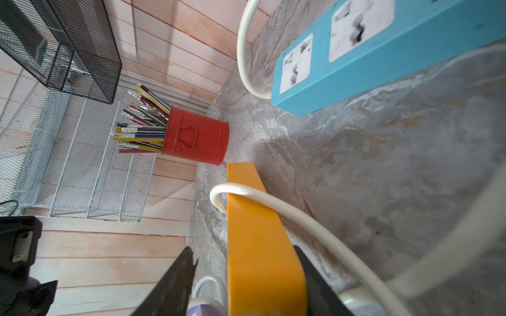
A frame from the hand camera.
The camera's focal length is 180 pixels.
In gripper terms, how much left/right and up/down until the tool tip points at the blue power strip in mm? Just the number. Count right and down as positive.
[76, -98]
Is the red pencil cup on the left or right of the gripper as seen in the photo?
left
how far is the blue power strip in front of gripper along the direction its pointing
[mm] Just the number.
22
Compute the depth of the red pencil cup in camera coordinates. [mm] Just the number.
321
